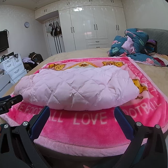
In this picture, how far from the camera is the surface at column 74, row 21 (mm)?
~2103 mm
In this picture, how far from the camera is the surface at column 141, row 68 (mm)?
~600 mm
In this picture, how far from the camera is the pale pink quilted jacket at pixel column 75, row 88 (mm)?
~278 mm
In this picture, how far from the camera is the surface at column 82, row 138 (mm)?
~208 mm
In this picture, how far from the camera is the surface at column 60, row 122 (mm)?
~262 mm
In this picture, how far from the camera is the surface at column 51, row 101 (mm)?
~278 mm
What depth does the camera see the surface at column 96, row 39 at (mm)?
~2460 mm
